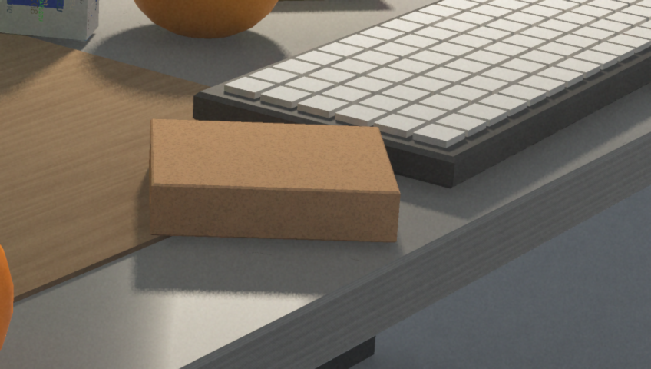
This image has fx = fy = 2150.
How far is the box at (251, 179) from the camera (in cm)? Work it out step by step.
True size ≈ 9.4 cm
Opposite edges: (149, 177), (397, 184)
Size in pixels = √((397 - 149)² + (184 - 177)²) = 248 px
Depth = focal length × true size / size in pixels = 2150 × 9.4 / 248 = 81.5 cm
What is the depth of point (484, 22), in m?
1.065
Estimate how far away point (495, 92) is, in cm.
96.0
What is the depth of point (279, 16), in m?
1.122
